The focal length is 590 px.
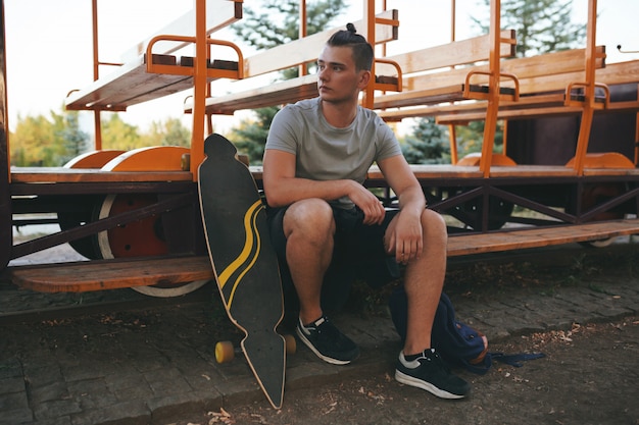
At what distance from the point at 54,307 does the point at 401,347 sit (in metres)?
2.16

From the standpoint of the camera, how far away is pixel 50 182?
2.93m

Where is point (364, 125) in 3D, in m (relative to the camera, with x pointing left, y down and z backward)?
(-0.24, -0.46, -3.14)

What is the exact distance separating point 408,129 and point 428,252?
1029cm

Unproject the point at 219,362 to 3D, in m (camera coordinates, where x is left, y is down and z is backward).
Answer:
(0.47, 0.71, -2.77)

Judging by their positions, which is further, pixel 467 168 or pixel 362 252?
pixel 467 168

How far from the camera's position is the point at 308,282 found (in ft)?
9.12

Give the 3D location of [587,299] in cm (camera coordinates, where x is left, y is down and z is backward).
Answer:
(-192, 62, -422)

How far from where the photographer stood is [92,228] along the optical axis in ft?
10.0

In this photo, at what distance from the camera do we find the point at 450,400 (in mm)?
2543

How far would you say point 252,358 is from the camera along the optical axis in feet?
8.56

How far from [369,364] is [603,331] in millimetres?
1657

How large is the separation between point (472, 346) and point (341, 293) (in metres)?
0.71

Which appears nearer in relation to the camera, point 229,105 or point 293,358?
point 293,358

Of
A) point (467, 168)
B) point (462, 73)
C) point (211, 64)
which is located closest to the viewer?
point (211, 64)

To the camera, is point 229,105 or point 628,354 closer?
point 628,354

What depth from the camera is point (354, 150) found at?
308 cm

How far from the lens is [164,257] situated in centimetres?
334

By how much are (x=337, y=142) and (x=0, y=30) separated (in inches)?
64.6

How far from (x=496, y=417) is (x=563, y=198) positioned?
3.73 meters

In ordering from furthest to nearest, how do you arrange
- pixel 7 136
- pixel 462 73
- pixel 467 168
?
1. pixel 462 73
2. pixel 467 168
3. pixel 7 136

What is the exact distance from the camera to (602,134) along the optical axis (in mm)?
6711

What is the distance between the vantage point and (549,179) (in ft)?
15.8
